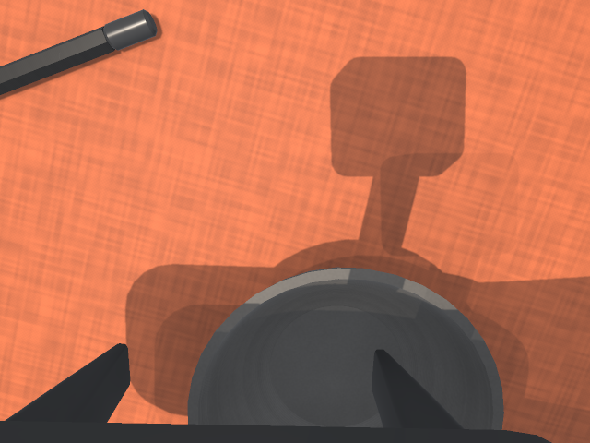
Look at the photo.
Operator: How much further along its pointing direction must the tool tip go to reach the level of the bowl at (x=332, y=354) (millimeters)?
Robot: ~19 millimeters.
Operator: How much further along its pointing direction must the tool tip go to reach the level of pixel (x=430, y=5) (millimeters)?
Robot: ~32 millimeters.
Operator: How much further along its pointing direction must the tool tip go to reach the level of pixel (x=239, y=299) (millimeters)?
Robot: ~26 millimeters.
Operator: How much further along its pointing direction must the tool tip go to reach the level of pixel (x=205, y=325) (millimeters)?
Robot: ~25 millimeters.
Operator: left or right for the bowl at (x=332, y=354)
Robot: Right.
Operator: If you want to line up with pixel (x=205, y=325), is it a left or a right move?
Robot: Left.
